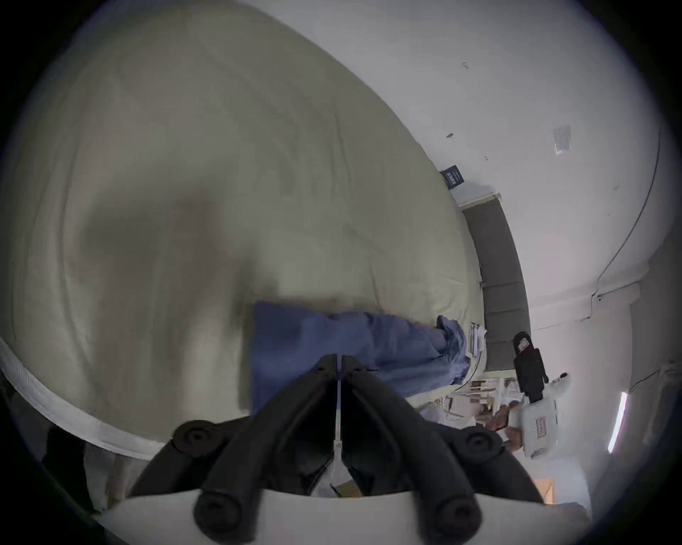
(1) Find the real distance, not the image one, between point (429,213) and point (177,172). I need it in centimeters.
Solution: The Euclidean distance from point (429,213) to point (177,172) measures 63.7 cm.
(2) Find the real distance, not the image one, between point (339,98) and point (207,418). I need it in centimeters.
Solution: The Euclidean distance from point (339,98) to point (207,418) measures 60.9 cm.
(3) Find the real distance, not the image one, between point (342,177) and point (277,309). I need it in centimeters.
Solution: The Euclidean distance from point (342,177) to point (277,309) measures 22.8 cm.
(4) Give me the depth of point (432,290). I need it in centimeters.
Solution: Point (432,290) lies at roughly 46.0 cm from the camera.
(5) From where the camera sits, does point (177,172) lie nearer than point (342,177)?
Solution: Yes.
